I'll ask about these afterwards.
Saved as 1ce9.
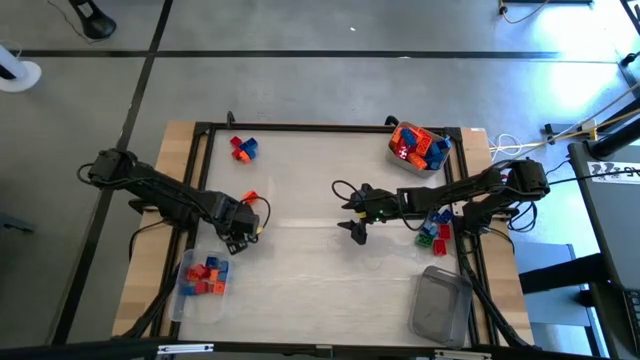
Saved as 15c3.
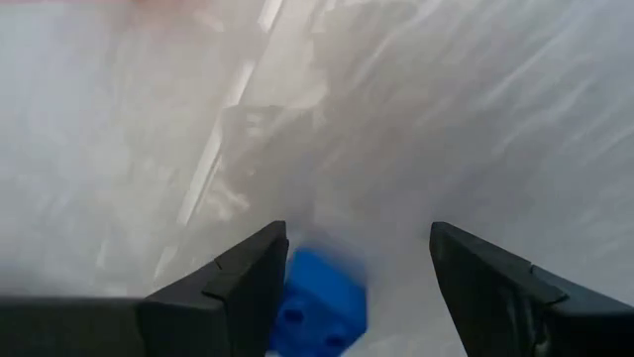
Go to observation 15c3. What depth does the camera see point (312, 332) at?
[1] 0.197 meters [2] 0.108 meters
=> [2] 0.108 meters
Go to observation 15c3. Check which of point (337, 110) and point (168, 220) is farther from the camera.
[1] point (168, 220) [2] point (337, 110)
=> [1] point (168, 220)
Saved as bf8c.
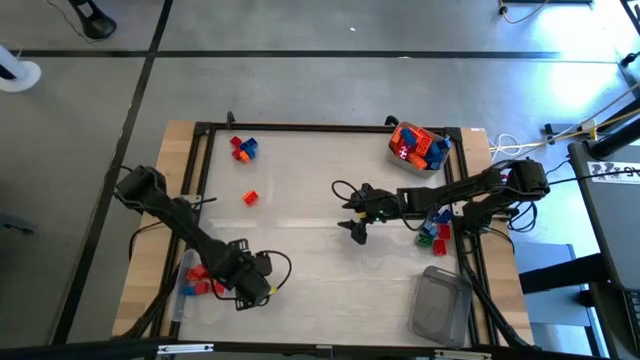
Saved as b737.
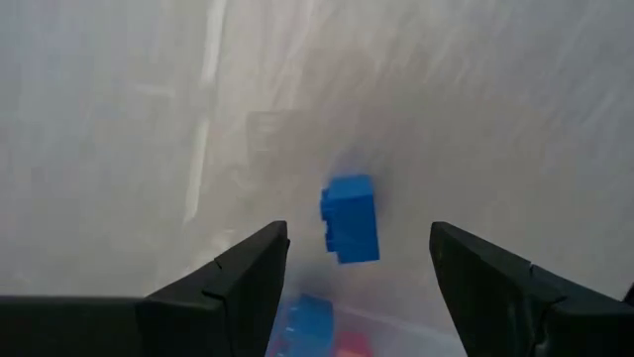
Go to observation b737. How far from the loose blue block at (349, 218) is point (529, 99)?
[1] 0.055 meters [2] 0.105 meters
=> [2] 0.105 meters
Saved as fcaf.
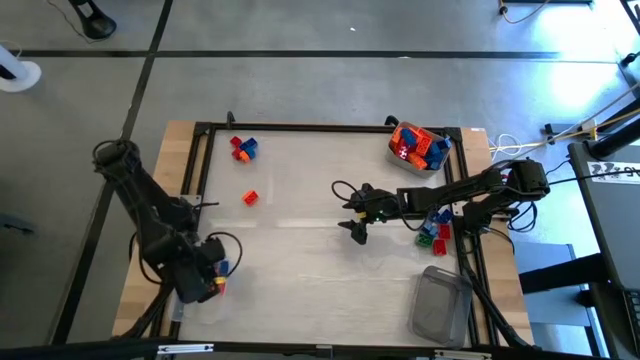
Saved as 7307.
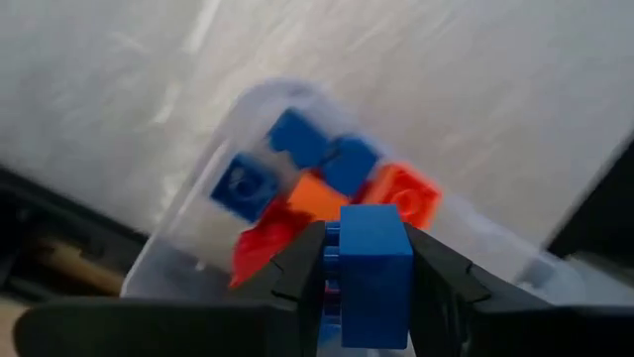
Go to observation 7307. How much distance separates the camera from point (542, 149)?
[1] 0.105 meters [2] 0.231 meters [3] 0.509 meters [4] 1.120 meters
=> [2] 0.231 meters
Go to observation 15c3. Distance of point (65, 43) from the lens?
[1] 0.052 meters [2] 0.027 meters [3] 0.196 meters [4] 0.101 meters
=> [4] 0.101 meters
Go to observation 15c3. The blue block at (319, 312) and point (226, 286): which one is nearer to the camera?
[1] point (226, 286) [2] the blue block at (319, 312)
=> [1] point (226, 286)
